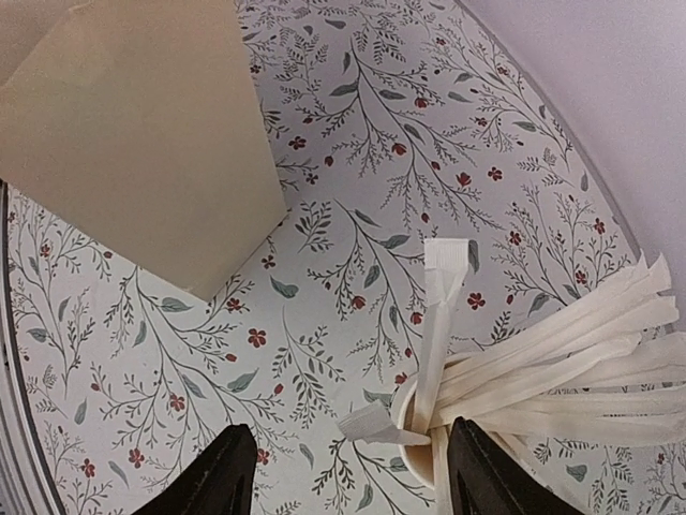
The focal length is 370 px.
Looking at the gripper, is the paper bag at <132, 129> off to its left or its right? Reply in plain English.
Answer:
To line up with the paper bag at <132, 129>, the gripper must shift left.
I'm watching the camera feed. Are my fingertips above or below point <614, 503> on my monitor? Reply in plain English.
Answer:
In the image, the fingertips are above point <614, 503>.
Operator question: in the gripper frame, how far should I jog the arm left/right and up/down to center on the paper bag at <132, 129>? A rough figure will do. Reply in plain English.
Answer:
To line the gripper up with the paper bag at <132, 129> in its own frame, it should move 0.09 m to the left and 0.08 m up.
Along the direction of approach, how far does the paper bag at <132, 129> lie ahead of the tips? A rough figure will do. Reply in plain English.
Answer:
The paper bag at <132, 129> lies ahead of the gripper tips, along the gripper axis, by 0.07 m.
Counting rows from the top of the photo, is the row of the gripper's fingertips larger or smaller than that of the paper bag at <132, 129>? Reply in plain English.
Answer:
The row number is larger for the gripper's fingertips.
